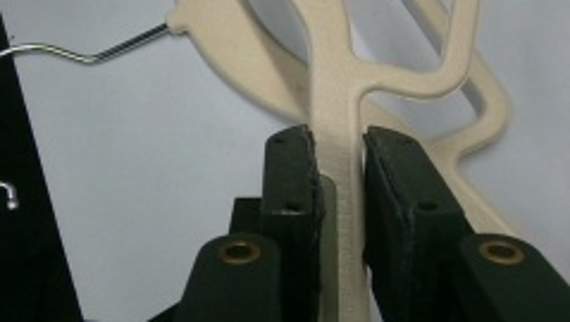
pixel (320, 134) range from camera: 92 mm
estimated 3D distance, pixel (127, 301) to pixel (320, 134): 76 mm
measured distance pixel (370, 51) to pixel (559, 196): 64 mm
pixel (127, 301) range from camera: 135 mm
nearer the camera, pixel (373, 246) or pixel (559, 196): Pixel (373, 246)
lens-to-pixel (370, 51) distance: 151 mm
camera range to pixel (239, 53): 153 mm
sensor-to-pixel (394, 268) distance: 75 mm
